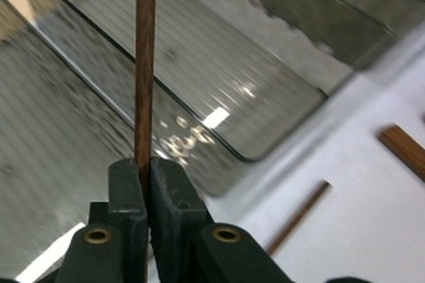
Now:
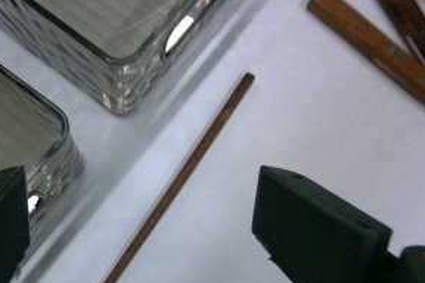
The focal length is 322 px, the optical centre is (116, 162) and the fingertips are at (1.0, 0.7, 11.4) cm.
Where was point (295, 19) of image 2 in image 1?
[366, 144]
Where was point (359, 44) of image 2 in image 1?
[422, 174]
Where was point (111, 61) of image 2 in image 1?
[240, 158]
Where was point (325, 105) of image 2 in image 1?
[392, 221]
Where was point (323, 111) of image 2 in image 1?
[391, 225]
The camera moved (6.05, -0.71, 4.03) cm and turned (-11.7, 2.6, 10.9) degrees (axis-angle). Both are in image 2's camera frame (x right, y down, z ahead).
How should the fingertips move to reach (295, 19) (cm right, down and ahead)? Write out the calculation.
Match in image 1: (366, 144)
Lens distortion: small
Without the rotation = (366, 144) rotated by (11.7, -2.6, -10.9) degrees = (340, 31)
Parallax in x = 340 - 295 = 45 px
Pixels from centre = 340 - 116 = 224 px
Depth = (focal length × move right - pixels from centre × move ahead) / parallax = (322 × 6.05 - 224 × 4.03) / 45 = (1948.1 - 902.72) / 45 = 1045.38 / 45 = 23.2 cm
Right of the camera ≈ 13.0 cm
Down from the camera ≈ -10.5 cm
From the fingertips = (right, down, depth) - fingertips = (13.0, -10.5, 23.2) - (1.0, 0.7, 11.4) = (12.0, -11.2, 11.8) cm
Between the fingers? no
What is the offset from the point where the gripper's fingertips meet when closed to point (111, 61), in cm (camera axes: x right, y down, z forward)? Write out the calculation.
Match in image 1: (240, 158)
Lens distortion: small
Without the rotation = (240, 158) rotated by (11.7, -2.6, -10.9) degrees = (218, 69)
Parallax in x = 218 - 111 = 107 px
Pixels from centre = 218 - 116 = 102 px
Depth = (focal length × move right - pixels from centre × move ahead) / parallax = (322 × 6.05 - 102 × 4.03) / 107 = (1948.1 - 411.06) / 107 = 1537.04 / 107 = 14.4 cm
Right of the camera = (x - centre x) × depth / focal length = (111 - 116) × 14.4 / 322 = -0.2 cm
Down from the camera = (y - centre y) × depth / focal length = (61 - 162) × 14.4 / 322 = -4.5 cm
From the fingertips = (right, down, depth) - fingertips = (-0.2, -4.5, 14.4) - (1.0, 0.7, 11.4) = (-1.2, -5.2, 3.0) cm
Between the fingers? no
